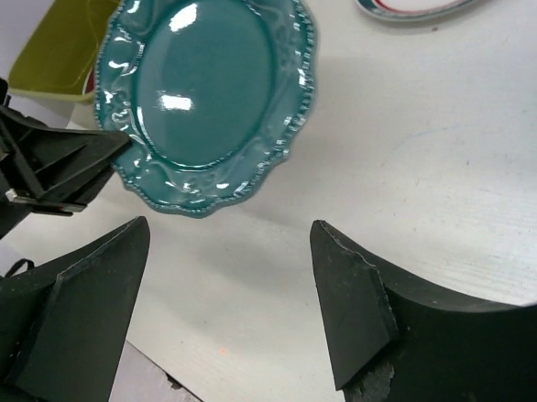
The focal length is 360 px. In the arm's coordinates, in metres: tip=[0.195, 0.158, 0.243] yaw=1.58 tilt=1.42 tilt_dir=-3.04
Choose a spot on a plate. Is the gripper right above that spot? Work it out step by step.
Plate: pixel (207, 82)
Where the gripper would land: (371, 314)
Gap right in the picture ≈ -0.047 m
Gap up in the picture ≈ 0.137 m
Picture right, in the arm's axes = (cos(yaw), sin(yaw)) = (cos(1.58), sin(1.58)) = (-0.009, 1.000)
Picture up, in the arm's axes = (-sin(yaw), cos(yaw)) = (-1.000, -0.009)
Move = gap right × picture right + gap up × picture up = -0.047 × (-0.009, 1.000) + 0.137 × (-1.000, -0.009) = (-0.137, -0.048) m
New position = tip + move = (0.195, 0.158) + (-0.137, -0.048) = (0.058, 0.110) m
Distance to move = √((-0.137)² + (-0.048)²) = 0.145 m
Lined up (within 0.02 m)? 0.145 ≥ 0.02, so no
